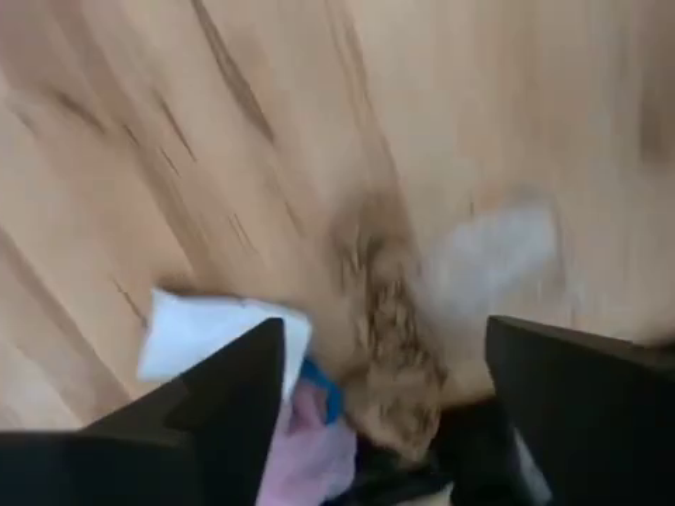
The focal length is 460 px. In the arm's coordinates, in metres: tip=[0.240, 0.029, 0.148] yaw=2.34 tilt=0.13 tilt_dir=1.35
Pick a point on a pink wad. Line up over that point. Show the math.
Pink wad: pixel (310, 464)
Going straight down, the gripper lands at: (340, 154)
Offset right in the image ≈ -0.023 m
Offset up in the image ≈ -0.181 m
Image right, in the arm's axes = (cos(yaw), sin(yaw)) = (cos(2.34), sin(2.34)) = (-0.696, 0.718)
Image up, in the arm's axes = (-sin(yaw), cos(yaw)) = (-0.718, -0.696)
Move = offset right × image right + offset up × image up = -0.023 × (-0.696, 0.718) + (-0.181) × (-0.718, -0.696) = (0.146, 0.109) m
Target = tip + move = (0.240, 0.029) + (0.146, 0.109) = (0.386, 0.138) m
Distance to move = √(0.146² + 0.109²) = 0.182 m
Lined up before moving (within 0.02 m)? 0.182 ≥ 0.02, so no
